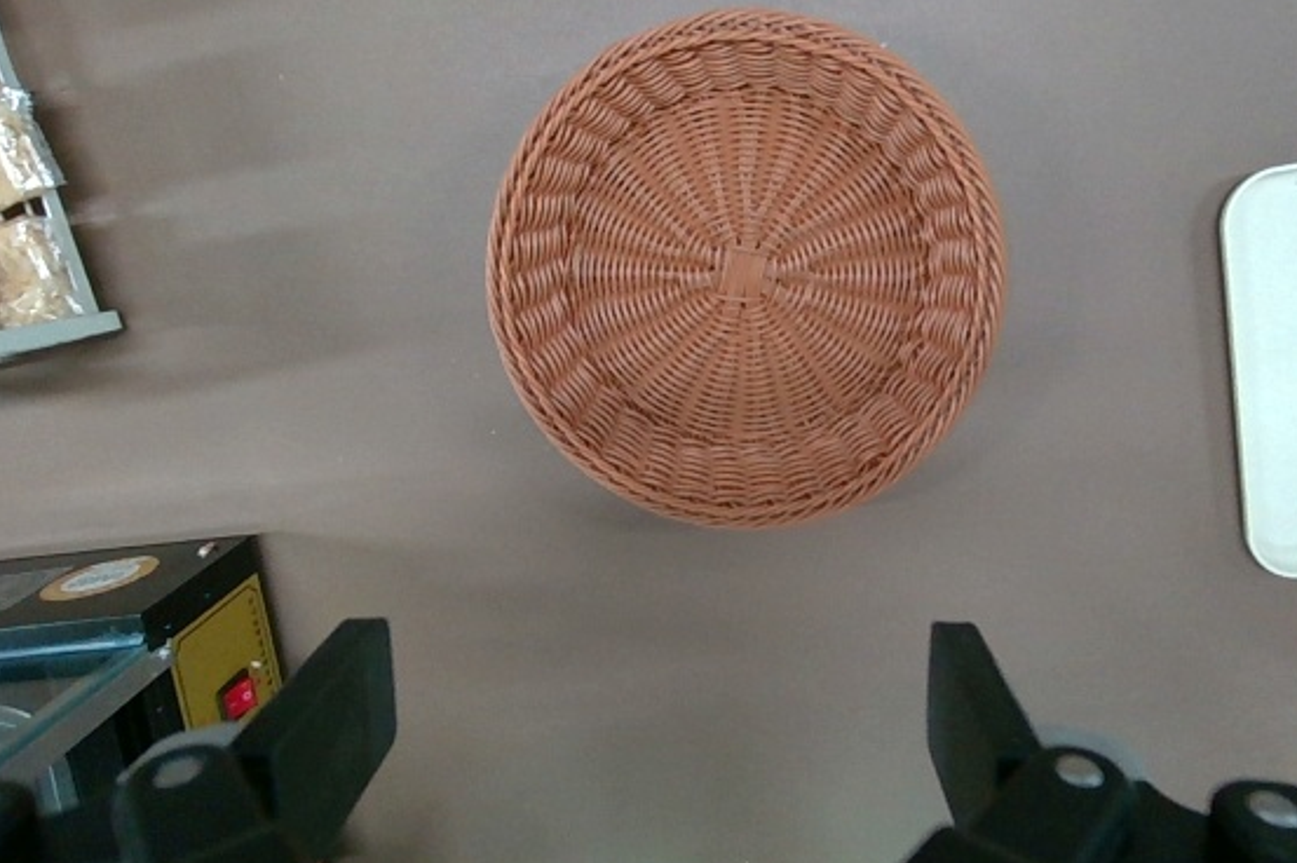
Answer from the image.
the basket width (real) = 290 millimeters.
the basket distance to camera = 552 millimeters.
